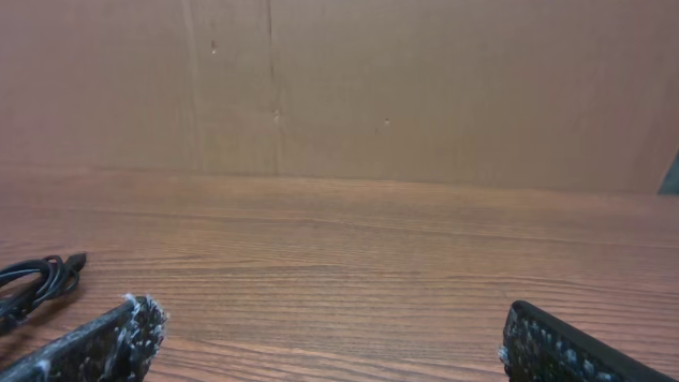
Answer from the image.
<question>Depth of pixel (618,336) from the viewer? (Unit: centimetres)</question>
<answer>32.1</answer>
<question>Depth of pixel (179,239) from the viewer? (Unit: centimetres)</question>
<answer>45.5</answer>
<question>Depth of pixel (171,360) from the viewer? (Unit: centimetres)</question>
<answer>29.3</answer>
<question>Depth of pixel (133,347) from the viewer? (Unit: centimetres)</question>
<answer>7.9</answer>
